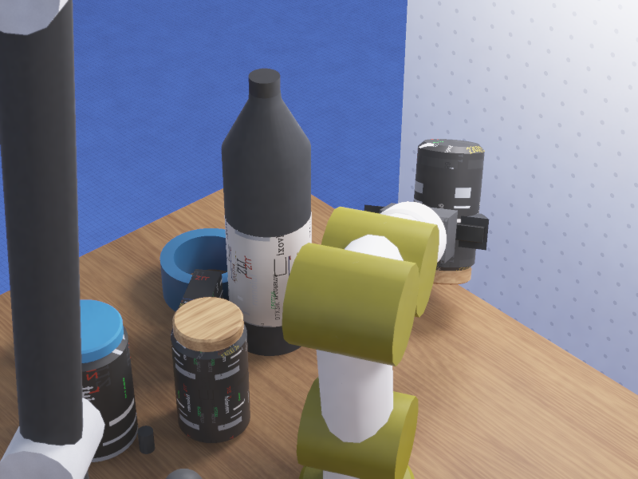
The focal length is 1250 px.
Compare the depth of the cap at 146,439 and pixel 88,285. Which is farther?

pixel 88,285

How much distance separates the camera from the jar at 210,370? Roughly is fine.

1.2 metres

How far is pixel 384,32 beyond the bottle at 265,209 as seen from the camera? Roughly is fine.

2.4 metres

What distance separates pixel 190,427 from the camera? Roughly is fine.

1.2 metres

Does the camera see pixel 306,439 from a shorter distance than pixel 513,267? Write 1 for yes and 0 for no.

1

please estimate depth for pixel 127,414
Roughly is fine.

1.2 metres

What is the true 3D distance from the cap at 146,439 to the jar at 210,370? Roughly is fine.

0.1 metres

